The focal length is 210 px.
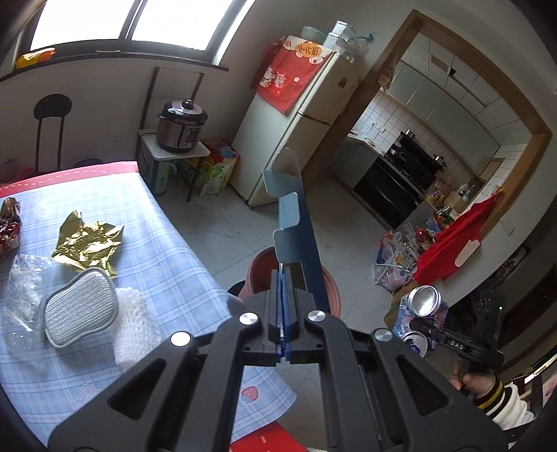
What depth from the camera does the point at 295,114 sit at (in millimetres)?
1272

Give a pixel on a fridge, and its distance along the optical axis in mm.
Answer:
(296, 129), 1331 mm

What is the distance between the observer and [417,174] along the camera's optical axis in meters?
2.719

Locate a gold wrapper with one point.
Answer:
[87, 243]

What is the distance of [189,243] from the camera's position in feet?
4.077

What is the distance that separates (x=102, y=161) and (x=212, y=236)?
961mm

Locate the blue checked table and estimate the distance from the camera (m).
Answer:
(167, 257), 0.329 m

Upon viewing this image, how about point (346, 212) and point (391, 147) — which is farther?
point (391, 147)

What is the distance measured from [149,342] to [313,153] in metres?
1.880

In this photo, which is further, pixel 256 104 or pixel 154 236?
pixel 256 104

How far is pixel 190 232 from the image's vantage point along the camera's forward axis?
4.284ft

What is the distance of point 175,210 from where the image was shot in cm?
135.4

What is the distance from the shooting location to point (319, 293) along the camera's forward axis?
122mm

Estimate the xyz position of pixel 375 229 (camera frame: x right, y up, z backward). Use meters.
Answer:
(1.335, -0.080, -2.756)

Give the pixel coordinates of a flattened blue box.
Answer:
(296, 223)

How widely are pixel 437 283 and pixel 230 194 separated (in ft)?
6.514

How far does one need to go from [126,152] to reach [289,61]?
1.288 m

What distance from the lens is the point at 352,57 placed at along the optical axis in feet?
3.695

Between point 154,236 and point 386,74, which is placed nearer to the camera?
point 154,236

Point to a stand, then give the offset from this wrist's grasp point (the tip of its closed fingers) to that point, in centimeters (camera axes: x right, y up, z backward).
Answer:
(170, 156), offset (-59.6, 40.4, -90.5)

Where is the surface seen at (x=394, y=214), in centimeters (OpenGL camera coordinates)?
(170.9, 13.1, -285.3)

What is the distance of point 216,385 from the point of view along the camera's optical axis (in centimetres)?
4.4
